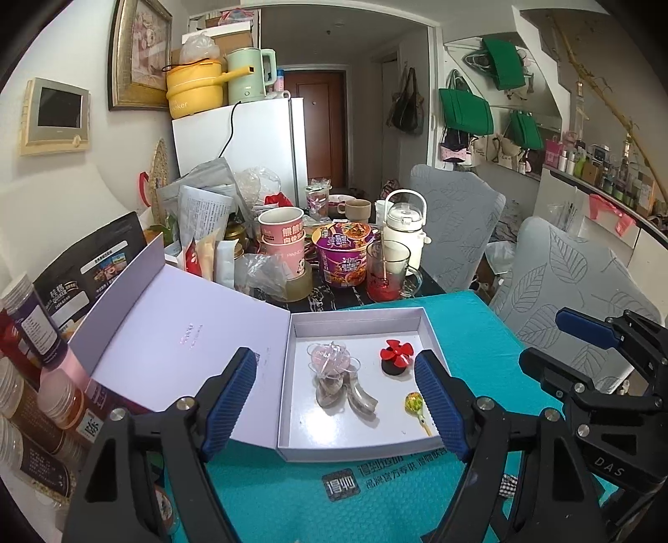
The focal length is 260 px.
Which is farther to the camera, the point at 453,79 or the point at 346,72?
the point at 346,72

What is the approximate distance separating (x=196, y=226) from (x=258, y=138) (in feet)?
1.742

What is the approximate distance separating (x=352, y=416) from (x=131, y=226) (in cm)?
41.4

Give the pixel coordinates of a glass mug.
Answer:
(386, 272)

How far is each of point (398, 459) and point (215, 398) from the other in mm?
286

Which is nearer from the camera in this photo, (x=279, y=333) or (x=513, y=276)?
(x=279, y=333)

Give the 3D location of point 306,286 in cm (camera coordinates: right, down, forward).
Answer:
(-5.6, 0.8, 54.1)

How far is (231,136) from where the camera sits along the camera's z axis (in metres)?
0.761

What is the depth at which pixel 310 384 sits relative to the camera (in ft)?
1.173

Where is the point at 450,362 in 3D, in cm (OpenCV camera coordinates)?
(19.5, 13.2, 37.6)

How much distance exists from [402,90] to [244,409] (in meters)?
2.497

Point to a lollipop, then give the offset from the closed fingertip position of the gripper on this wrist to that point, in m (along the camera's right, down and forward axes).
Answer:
[414,403], offset (0.110, 0.126, 0.171)

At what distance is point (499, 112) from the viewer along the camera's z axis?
152.7 cm

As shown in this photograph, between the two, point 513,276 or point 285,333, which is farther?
point 513,276

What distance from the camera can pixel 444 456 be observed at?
0.252m

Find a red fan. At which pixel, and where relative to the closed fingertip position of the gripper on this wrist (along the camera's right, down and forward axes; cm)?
(395,350), offset (9.6, 6.7, 23.8)

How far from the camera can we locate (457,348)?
39.7 cm

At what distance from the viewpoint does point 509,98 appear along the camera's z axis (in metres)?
1.442

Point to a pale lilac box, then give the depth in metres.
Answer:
(355, 453), 0.244 metres

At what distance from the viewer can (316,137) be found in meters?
3.405

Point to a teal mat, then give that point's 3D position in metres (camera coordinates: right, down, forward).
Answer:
[468, 334], at (0.248, 0.096, 0.416)

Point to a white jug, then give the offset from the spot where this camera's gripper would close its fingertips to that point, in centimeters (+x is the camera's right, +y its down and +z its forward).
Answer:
(404, 228), offset (15.3, -15.0, 39.2)

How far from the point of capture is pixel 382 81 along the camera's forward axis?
227.3 cm
